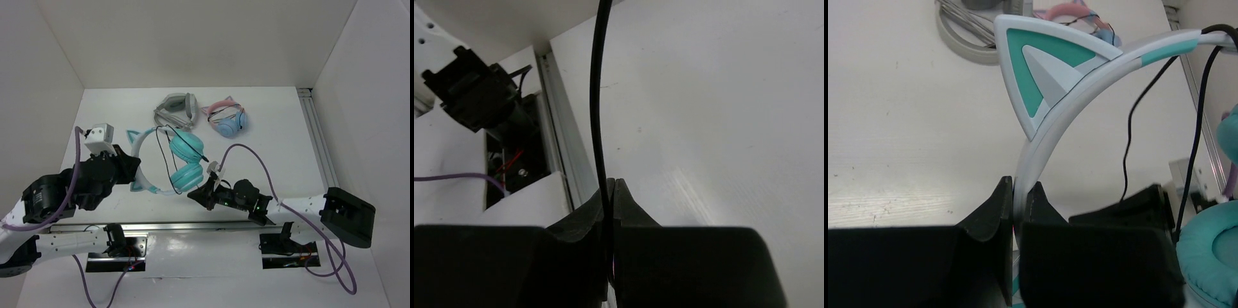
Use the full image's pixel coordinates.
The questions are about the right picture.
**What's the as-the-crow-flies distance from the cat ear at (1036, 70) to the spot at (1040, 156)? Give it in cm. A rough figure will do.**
About 4 centimetres

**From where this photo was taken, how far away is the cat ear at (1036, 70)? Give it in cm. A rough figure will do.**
About 10 centimetres

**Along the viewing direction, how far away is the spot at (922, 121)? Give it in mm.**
About 469 millimetres

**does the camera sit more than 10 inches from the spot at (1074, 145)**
Yes

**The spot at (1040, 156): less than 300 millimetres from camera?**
Yes

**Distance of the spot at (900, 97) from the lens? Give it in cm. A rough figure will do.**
About 47 centimetres

